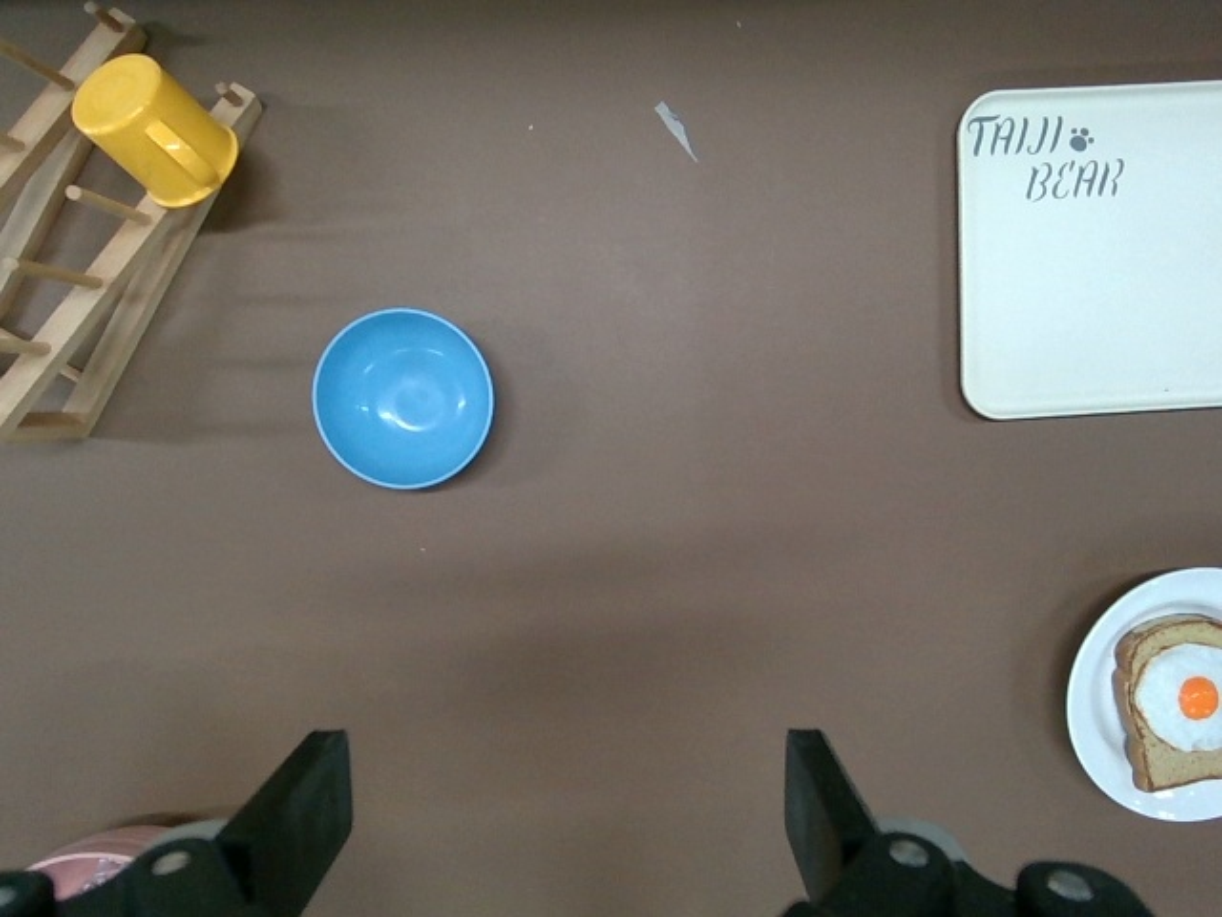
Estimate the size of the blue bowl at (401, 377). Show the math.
Actual span ≈ 13.8 cm
Edge pixels: (403, 308), (403, 488)
Span in the image = 488 − 308 = 180 px
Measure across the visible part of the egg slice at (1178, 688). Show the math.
Actual span ≈ 8.5 cm
Edge pixels: (1178, 646), (1178, 747)
Span in the image = 747 − 646 = 101 px
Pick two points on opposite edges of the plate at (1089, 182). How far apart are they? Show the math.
Actual span ≈ 26.6 cm
Edge pixels: (1088, 86), (1094, 413)
Span in the image = √((1094 − 1088)² + (413 − 86)²) = 327 px
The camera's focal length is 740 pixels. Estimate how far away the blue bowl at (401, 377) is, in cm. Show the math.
Distance from the camera = focal length × actual span / span in the image = 740 × 13.8 / 180 = 56.7 cm
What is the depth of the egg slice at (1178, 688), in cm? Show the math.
Distance from the camera = focal length × actual span / span in the image = 740 × 8.5 / 101 = 62.3 cm
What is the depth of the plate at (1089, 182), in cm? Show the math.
Distance from the camera = focal length × actual span / span in the image = 740 × 26.6 / 327 = 60.2 cm
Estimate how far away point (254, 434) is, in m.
0.599
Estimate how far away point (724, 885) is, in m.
0.653
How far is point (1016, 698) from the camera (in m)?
0.648
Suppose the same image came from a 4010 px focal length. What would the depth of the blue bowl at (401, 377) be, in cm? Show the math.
Distance from the camera = focal length × actual span / span in the image = 4010 × 13.8 / 180 = 307.4 cm
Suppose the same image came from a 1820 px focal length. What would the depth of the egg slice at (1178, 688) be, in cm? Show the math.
Distance from the camera = focal length × actual span / span in the image = 1820 × 8.5 / 101 = 153.2 cm
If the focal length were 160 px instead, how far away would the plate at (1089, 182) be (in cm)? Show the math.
Distance from the camera = focal length × actual span / span in the image = 160 × 26.6 / 327 = 13.0 cm
